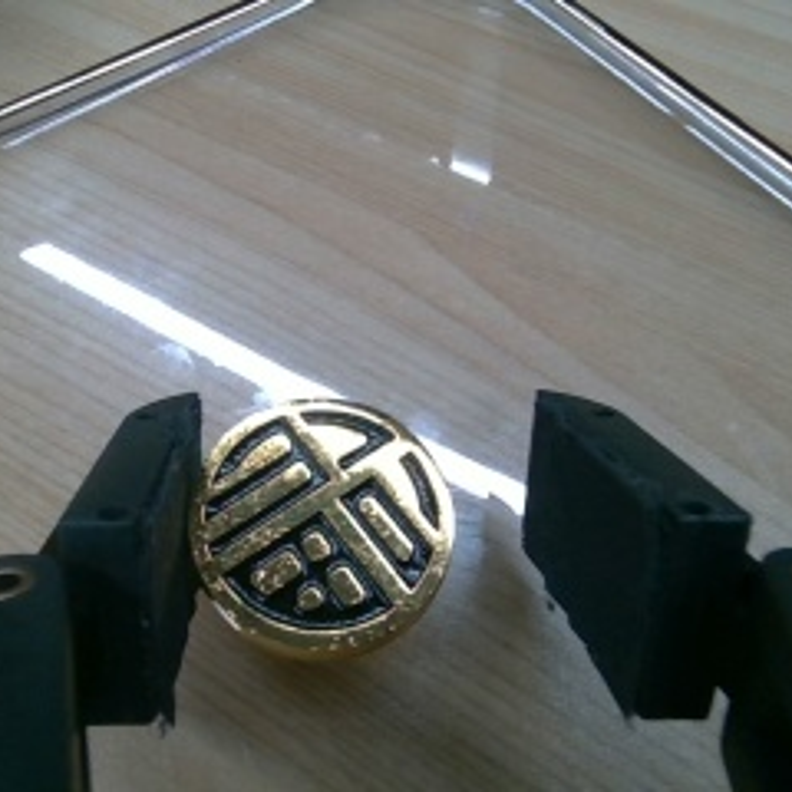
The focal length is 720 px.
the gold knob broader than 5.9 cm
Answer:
no
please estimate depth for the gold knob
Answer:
7.6 cm
